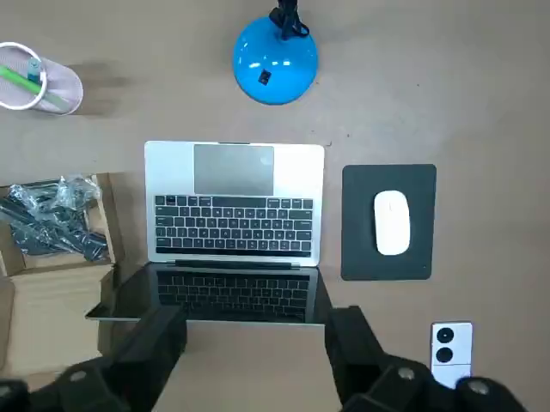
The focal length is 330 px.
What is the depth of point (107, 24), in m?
0.538
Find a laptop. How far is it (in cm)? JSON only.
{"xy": [234, 208], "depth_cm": 57.6}
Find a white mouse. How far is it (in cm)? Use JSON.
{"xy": [392, 221], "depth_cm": 55.9}
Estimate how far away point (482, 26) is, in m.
0.537
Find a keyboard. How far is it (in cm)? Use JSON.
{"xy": [203, 225], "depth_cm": 58.1}
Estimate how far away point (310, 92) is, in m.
0.554
